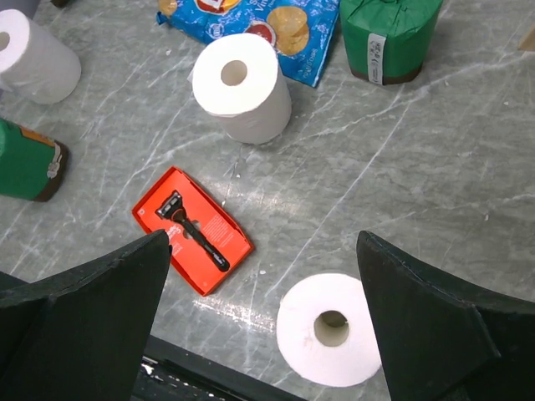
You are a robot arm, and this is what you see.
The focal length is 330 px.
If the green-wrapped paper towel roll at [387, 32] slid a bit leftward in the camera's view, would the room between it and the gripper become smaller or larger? Smaller.
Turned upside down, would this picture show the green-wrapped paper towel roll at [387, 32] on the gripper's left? Yes.
